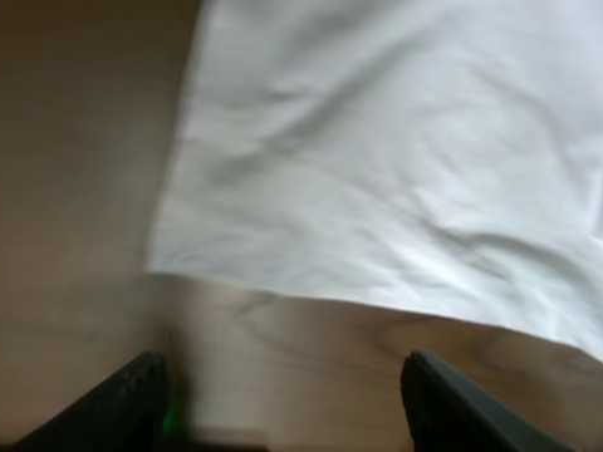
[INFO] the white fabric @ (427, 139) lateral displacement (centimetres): right: 9
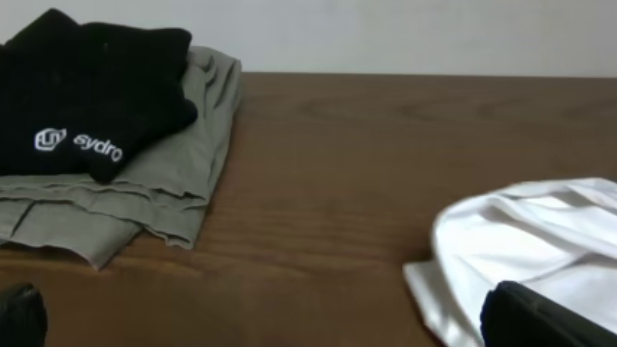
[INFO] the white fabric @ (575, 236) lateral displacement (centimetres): right: 18
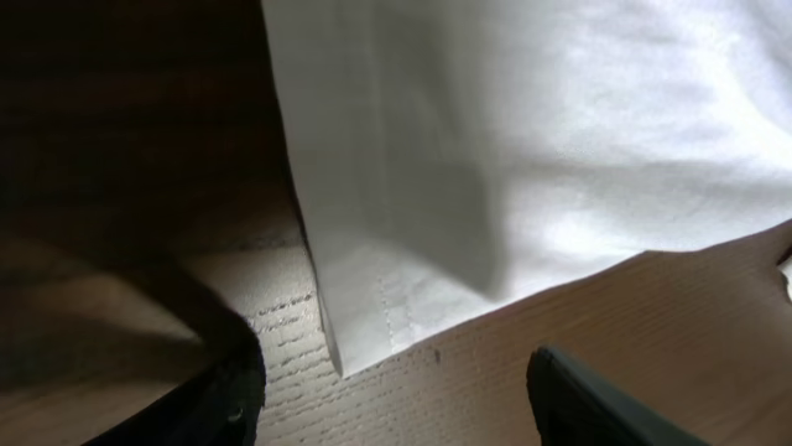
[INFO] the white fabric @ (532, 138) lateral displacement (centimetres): right: 3
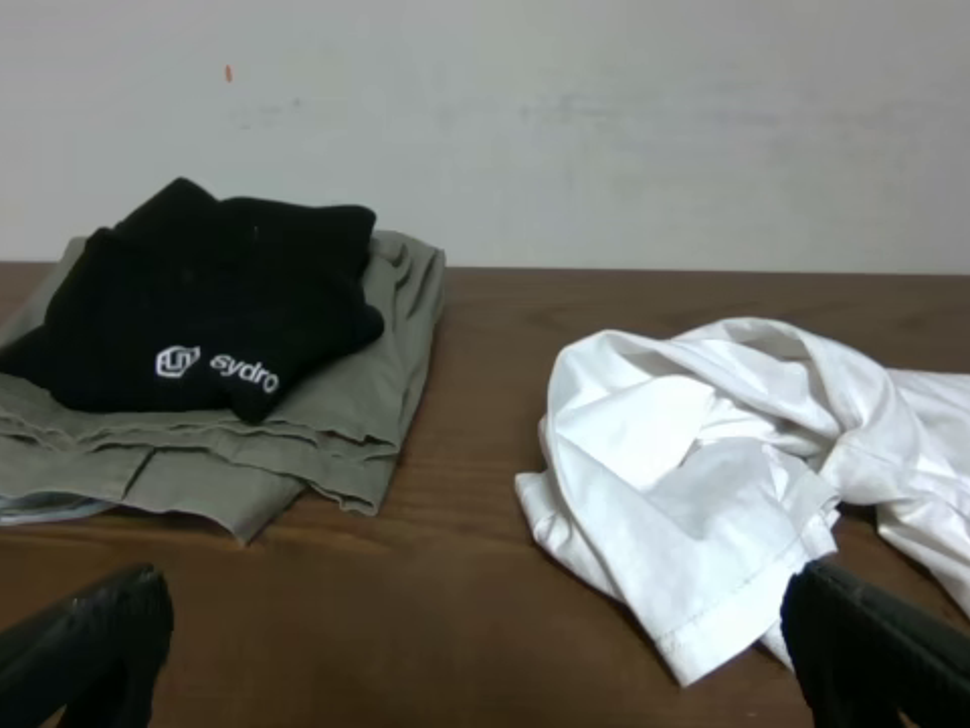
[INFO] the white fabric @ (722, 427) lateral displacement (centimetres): right: 13
